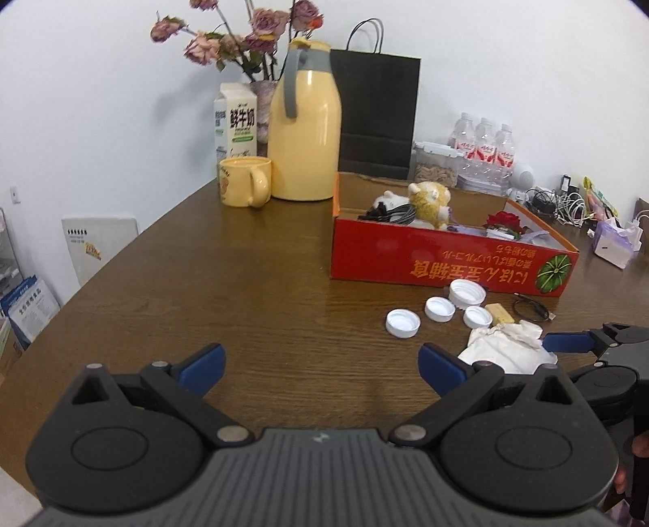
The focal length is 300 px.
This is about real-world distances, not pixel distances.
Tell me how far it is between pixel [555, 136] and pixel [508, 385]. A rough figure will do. About 97 cm.
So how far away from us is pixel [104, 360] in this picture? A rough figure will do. About 20 cm.
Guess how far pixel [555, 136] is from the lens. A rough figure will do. About 65 cm.
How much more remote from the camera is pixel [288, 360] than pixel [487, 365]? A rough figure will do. About 13 cm.
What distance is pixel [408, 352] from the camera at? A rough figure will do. About 24 cm.
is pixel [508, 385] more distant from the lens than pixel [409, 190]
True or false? False.
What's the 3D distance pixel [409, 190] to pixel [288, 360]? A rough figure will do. About 27 cm.
